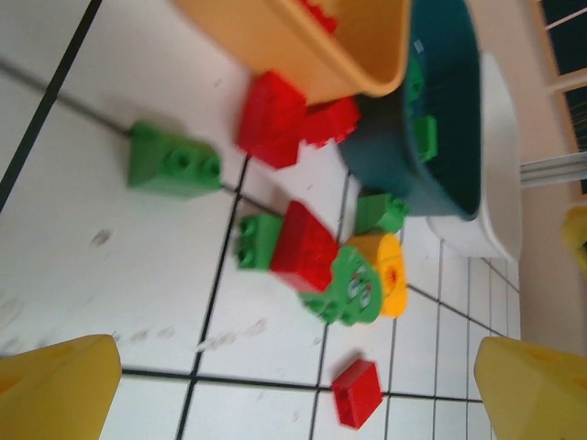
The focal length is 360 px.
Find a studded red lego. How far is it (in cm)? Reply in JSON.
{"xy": [306, 249], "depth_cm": 19.8}
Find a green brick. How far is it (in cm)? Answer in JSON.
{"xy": [171, 164], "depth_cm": 14.6}
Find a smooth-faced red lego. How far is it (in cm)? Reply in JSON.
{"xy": [355, 389], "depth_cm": 25.1}
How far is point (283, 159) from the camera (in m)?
0.212
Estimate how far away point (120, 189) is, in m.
0.161
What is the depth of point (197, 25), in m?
0.193
